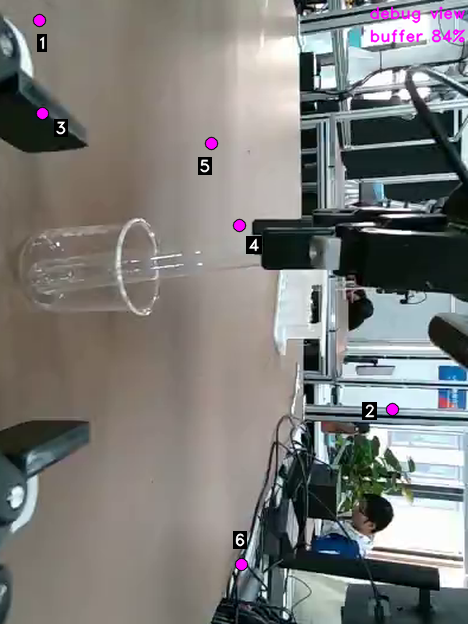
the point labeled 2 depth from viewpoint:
1.350 meters.
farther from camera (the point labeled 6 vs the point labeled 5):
The point labeled 6.
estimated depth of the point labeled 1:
0.246 meters.
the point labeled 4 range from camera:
0.667 meters.
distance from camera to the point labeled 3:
0.117 meters.
